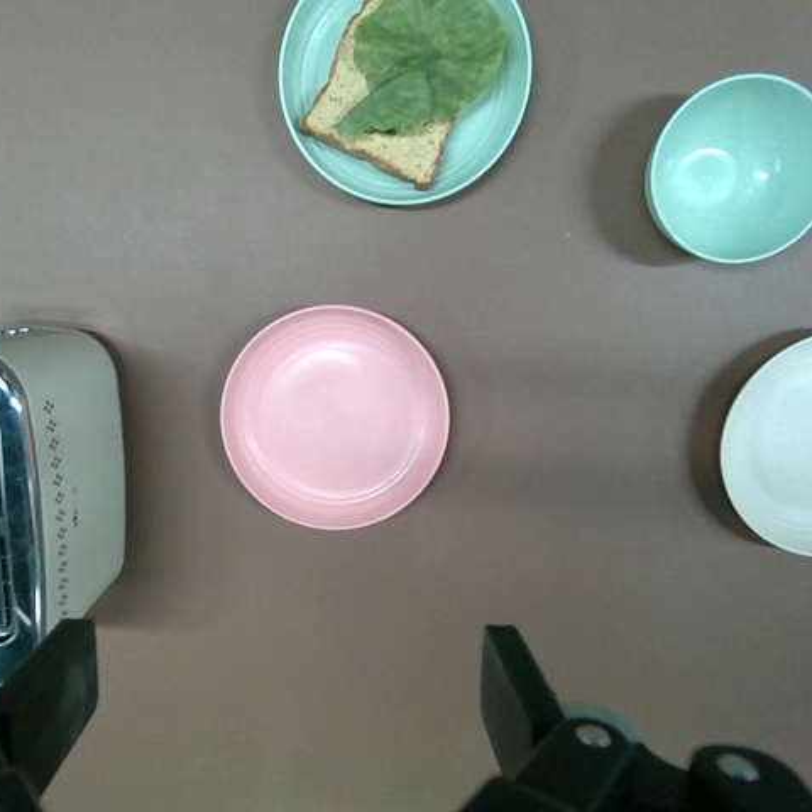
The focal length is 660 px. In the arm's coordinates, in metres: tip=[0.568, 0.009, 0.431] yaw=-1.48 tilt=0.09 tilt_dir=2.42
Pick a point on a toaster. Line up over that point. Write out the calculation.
Toaster: at (0, 418)
Going straight down, the gripper lands at: (351, 411)
Error right in the picture ~ -0.221 m
Error up in the picture ~ 0.024 m
Picture right, in the arm's axes = (cos(yaw), sin(yaw)) = (cos(-1.48), sin(-1.48)) = (0.091, -0.996)
Picture up, in the arm's axes = (-sin(yaw), cos(yaw)) = (0.996, 0.091)
Move = error right * picture right + error up * picture up = -0.221 * (0.091, -0.996) + 0.024 * (0.996, 0.091) = (0.004, 0.222) m
Goal = tip + move = (0.568, 0.009) + (0.004, 0.222) = (0.572, 0.231) m
Length of the move = sqrt(0.004**2 + 0.222**2) = 0.222 m
Lined up before moving (within 0.02 m)? 0.222 >= 0.02, so no
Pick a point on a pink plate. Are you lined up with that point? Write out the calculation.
Pink plate: at (335, 413)
Going straight down, the gripper lands at: (351, 411)
Error right in the picture ~ -0.014 m
Error up in the picture ~ -0.002 m
Picture right, in the arm's axes = (cos(yaw), sin(yaw)) = (cos(-1.48), sin(-1.48)) = (0.091, -0.996)
Picture up, in the arm's axes = (-sin(yaw), cos(yaw)) = (0.996, 0.091)
Move = error right * picture right + error up * picture up = -0.014 * (0.091, -0.996) + (-0.002) * (0.996, 0.091) = (-0.003, 0.014) m
Goal = tip + move = (0.568, 0.009) + (-0.003, 0.014) = (0.565, 0.023) m
Length of the move = sqrt((-0.003)**2 + 0.014**2) = 0.014 m
Lined up (within 0.02 m)? 0.014 < 0.02, so yes
